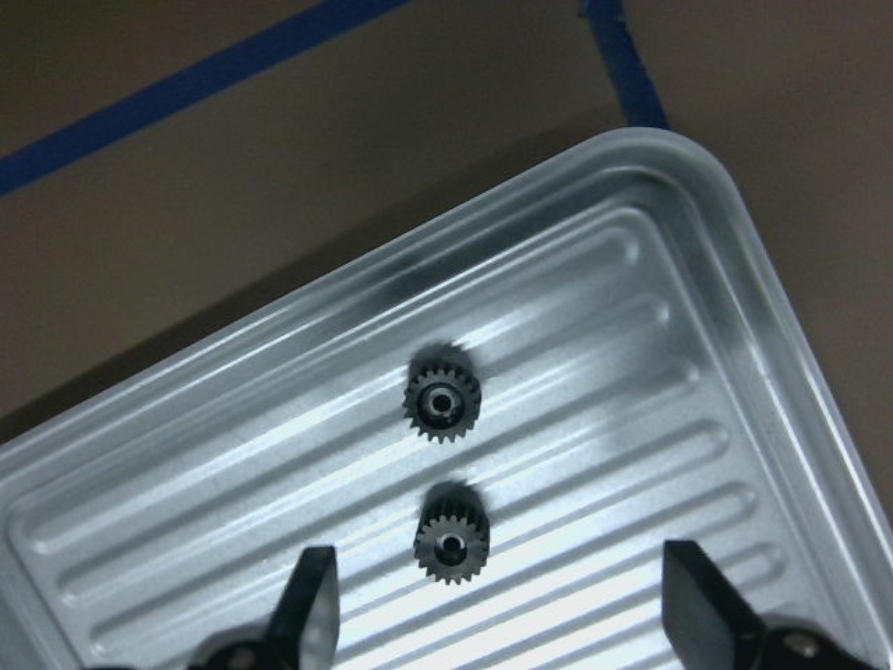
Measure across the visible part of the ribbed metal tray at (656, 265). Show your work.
True size ≈ 20.5 cm
Edge pixels: (89, 399), (833, 399)
Size in pixels = 833 − 89 = 744 px
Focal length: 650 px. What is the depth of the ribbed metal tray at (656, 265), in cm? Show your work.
Distance = focal length × true size ÷ size in pixels = 650 × 20.5 ÷ 744 = 17.9 cm
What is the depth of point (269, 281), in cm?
19.0
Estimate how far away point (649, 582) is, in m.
0.192
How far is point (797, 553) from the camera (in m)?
0.188
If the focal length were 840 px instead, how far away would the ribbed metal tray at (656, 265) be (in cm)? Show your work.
Distance = focal length × true size ÷ size in pixels = 840 × 20.5 ÷ 744 = 23.1 cm
